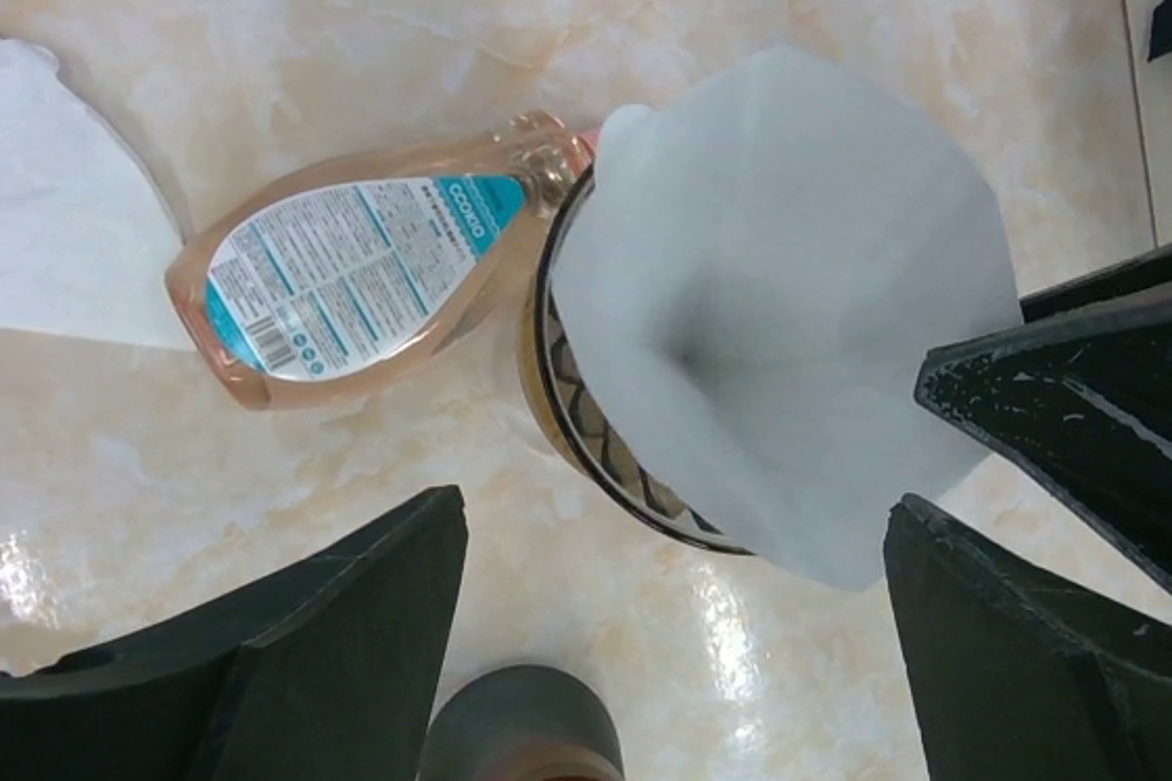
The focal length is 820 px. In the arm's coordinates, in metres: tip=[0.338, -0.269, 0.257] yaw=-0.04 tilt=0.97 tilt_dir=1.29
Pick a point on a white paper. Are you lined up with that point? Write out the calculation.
White paper: at (80, 226)
Going straight down, the gripper lands at: (617, 505)
Error right in the picture ~ -0.168 m
Error up in the picture ~ 0.101 m
Picture right, in the arm's axes = (cos(yaw), sin(yaw)) = (cos(-0.04), sin(-0.04)) = (0.999, -0.040)
Picture up, in the arm's axes = (-sin(yaw), cos(yaw)) = (0.040, 0.999)
Move = error right * picture right + error up * picture up = -0.168 * (0.999, -0.040) + 0.101 * (0.040, 0.999) = (-0.164, 0.108) m
New position = tip + move = (0.338, -0.269) + (-0.164, 0.108) = (0.174, -0.161) m
Distance to move = sqrt((-0.164)**2 + 0.108**2) = 0.196 m
Lined up (within 0.02 m)? 0.196 >= 0.02, so no
